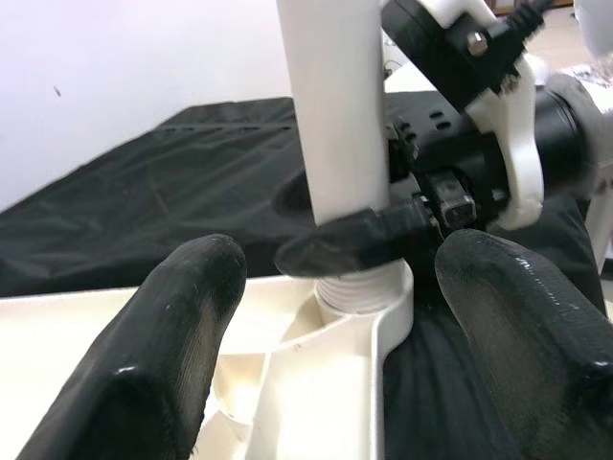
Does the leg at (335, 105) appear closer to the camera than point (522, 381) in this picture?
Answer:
no
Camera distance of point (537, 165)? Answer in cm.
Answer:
About 15.6 centimetres.
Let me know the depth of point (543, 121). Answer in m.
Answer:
Approximately 0.162 metres.
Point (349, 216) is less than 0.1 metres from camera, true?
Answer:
no
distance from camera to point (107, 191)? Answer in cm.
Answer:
Somewhere near 46.7 centimetres.
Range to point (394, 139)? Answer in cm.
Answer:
The camera is 18.4 centimetres from point (394, 139).
